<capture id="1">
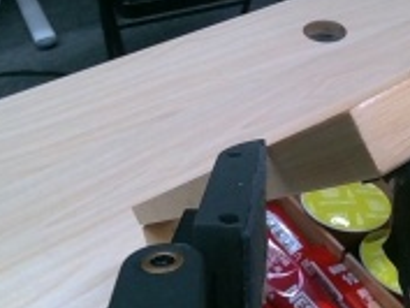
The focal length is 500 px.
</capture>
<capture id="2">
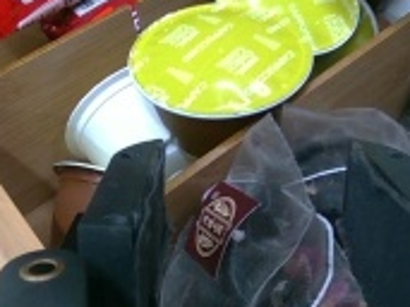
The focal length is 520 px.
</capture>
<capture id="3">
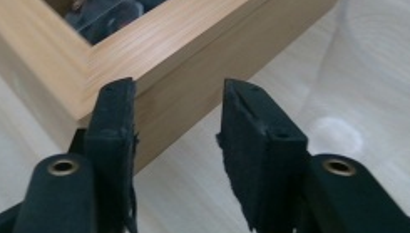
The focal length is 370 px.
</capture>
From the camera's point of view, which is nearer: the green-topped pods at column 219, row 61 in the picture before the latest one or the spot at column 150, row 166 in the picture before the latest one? The spot at column 150, row 166 in the picture before the latest one
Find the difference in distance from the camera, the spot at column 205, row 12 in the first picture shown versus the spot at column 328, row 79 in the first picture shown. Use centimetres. Approx. 130.8 cm
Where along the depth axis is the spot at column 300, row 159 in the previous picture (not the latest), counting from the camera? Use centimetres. Approx. 14.8 cm
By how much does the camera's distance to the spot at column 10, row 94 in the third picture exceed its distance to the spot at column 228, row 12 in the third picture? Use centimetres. Approx. 6.3 cm
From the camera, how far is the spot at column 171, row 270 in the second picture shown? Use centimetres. Approx. 12.9 cm
